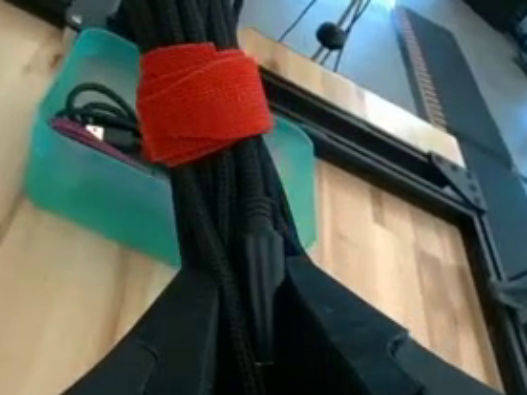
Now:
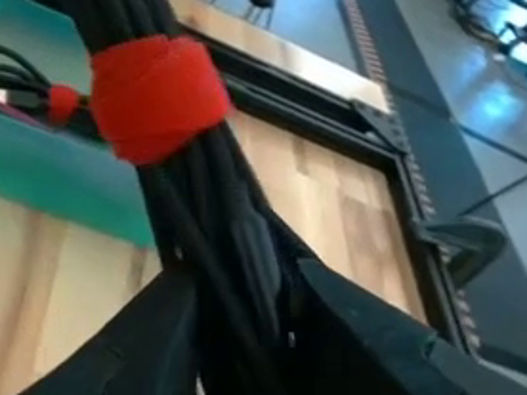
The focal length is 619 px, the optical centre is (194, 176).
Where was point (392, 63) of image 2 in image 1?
[453, 108]
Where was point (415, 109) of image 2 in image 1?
[481, 159]
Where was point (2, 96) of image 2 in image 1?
[100, 133]
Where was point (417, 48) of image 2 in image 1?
[479, 94]
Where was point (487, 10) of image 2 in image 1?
out of view
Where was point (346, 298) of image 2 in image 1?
on the gripper
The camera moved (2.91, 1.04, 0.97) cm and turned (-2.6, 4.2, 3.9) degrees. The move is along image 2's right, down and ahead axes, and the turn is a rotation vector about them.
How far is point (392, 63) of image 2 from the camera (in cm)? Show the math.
Same point in image 1: (453, 108)
Lens distortion: small
Without the rotation = (453, 108) rotated by (2.6, -4.2, -3.9) degrees = (397, 66)
Parallax in x = 397 - 392 = 5 px, too small to triangulate
Estimated depth ≈ 337.6 cm
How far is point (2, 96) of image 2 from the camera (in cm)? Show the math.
Same point in image 1: (100, 133)
Lens distortion: small
Without the rotation = (100, 133) rotated by (2.6, -4.2, -3.9) degrees = (49, 112)
Parallax in x = 49 - 2 = 47 px
Pixels from centre = 49 - 194 = -145 px
Depth = (focal length × move right - pixels from centre × move ahead) / parallax = (619 × 2.91 - (-145) × 0.97) / 47 = (1801.29 - (-140.65)) / 47 = 1941.94 / 47 = 41.3 cm
